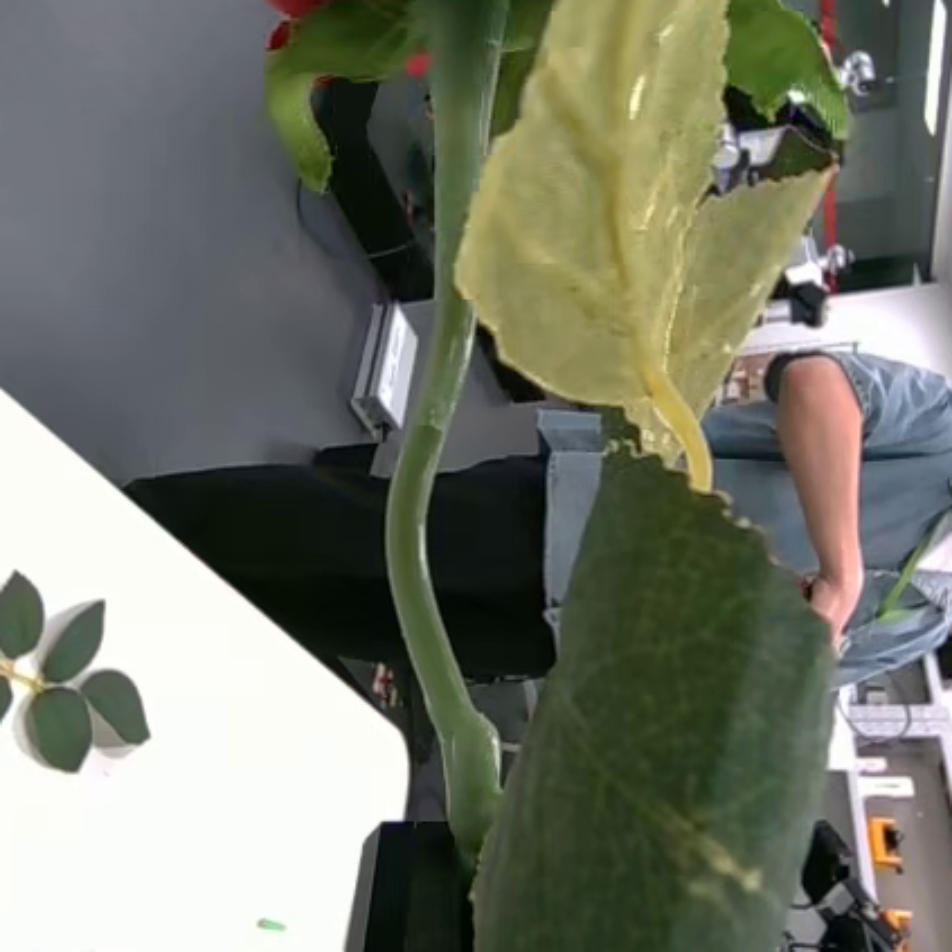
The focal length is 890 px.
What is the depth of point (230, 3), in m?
2.14
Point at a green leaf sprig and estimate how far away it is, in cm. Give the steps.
Position in the image: (61, 714)
Endpoints: (36, 750), (86, 606)
Span in pixels = √((86 − 36)² + (750 − 606)²) = 152 px
True span ≈ 8.1 cm
Depth = focal length × true span / span in pixels = 890 × 8.1 / 152 = 47.4 cm
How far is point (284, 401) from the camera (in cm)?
219.5
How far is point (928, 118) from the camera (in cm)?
551.8
